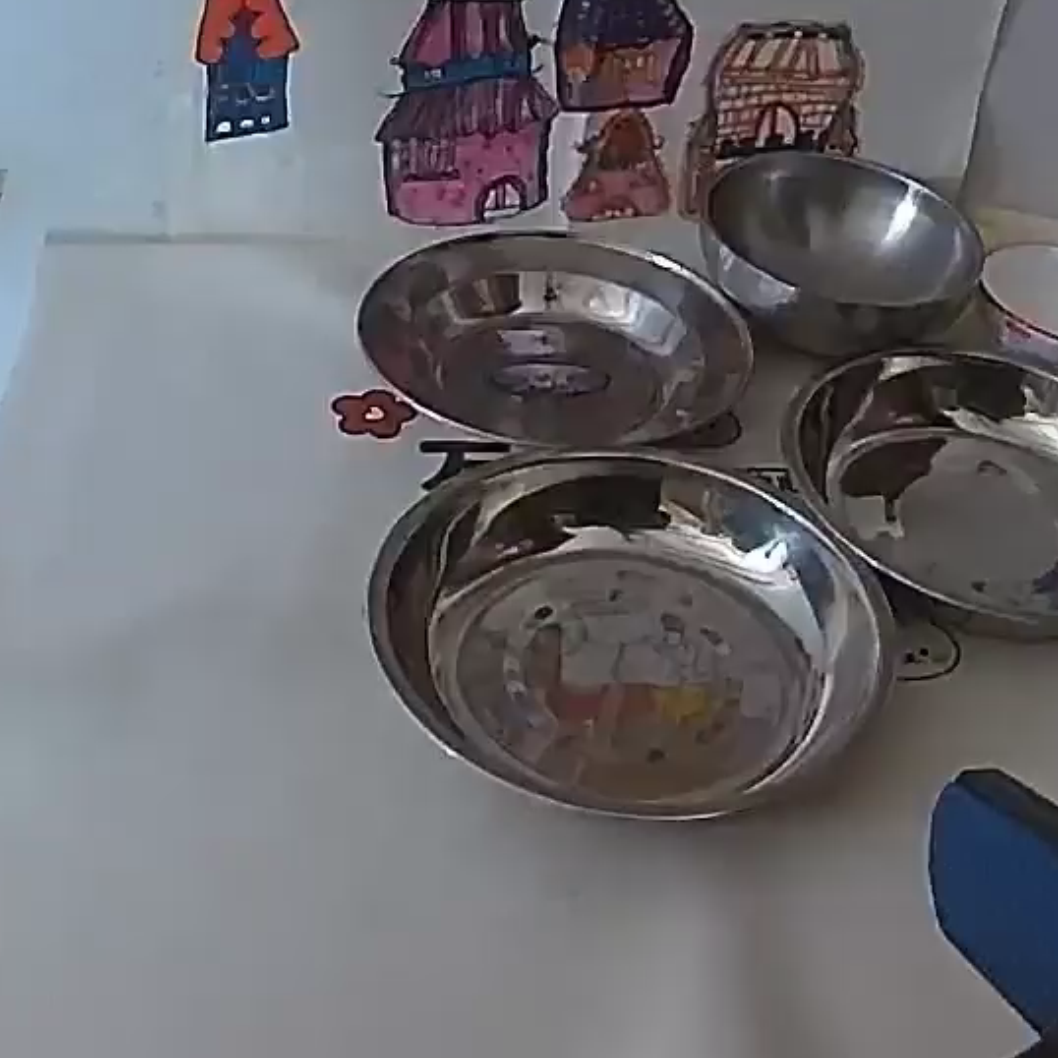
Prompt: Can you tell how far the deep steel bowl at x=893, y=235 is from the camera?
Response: It's about 64.3 centimeters away.

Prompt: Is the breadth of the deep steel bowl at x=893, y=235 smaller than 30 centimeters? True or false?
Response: True.

